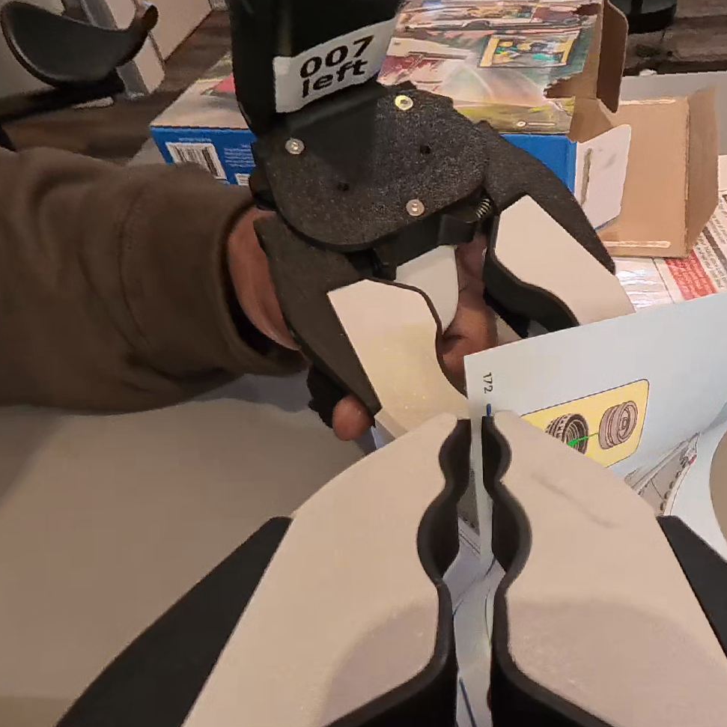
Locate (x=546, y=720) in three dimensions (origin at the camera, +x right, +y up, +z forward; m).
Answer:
(0.021, -0.040, 0.060)

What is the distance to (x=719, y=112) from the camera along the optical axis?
481 millimetres

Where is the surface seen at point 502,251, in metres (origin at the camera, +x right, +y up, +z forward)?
(0.047, 0.034, 0.198)

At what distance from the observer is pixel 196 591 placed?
0.084 meters

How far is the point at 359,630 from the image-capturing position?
0.241 ft

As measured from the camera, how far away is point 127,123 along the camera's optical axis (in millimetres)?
3059

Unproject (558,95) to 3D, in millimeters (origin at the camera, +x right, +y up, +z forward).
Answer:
(123, 158, 379)

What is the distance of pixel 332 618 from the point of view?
76 millimetres

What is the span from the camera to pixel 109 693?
71 millimetres

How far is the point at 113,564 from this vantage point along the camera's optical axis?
291 mm

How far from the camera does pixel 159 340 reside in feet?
1.054

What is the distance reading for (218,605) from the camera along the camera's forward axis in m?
0.081
